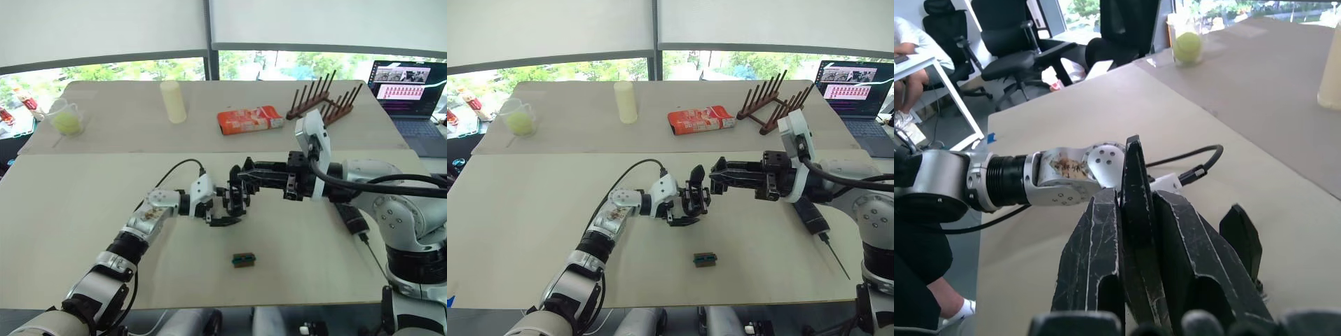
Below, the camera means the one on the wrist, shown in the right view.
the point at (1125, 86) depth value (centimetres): 60.8
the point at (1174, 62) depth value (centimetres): 64.1
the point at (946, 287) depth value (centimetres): 88.0
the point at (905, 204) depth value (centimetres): 26.1
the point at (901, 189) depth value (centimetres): 25.8
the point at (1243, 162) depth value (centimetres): 34.5
